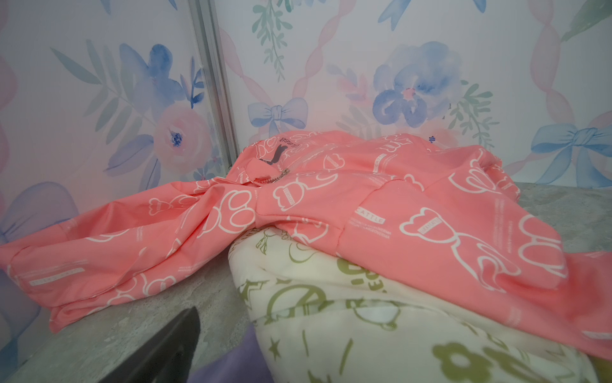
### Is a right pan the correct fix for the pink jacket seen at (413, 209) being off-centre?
Yes.

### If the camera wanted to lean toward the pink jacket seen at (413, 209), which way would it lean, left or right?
Right.

